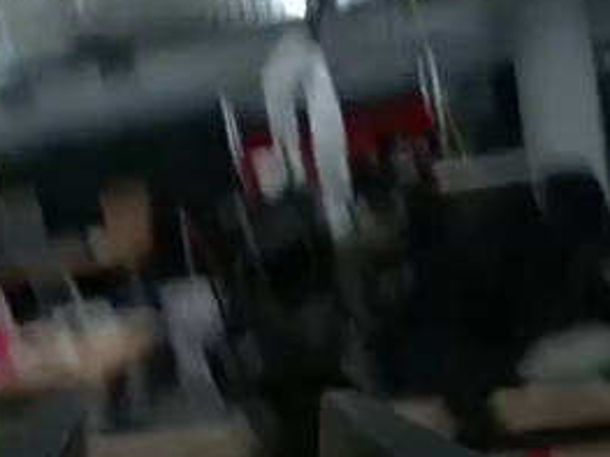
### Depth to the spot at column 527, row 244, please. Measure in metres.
Roughly 1.728 metres.

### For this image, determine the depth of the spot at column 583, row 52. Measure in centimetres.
Roughly 444.7 centimetres.

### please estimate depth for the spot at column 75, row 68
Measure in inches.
Roughly 159.4 inches.

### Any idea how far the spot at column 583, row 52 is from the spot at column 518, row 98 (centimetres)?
Roughly 40.9 centimetres.

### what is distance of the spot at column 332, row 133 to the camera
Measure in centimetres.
Roughly 245.3 centimetres.

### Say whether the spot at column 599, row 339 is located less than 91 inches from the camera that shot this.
Yep.

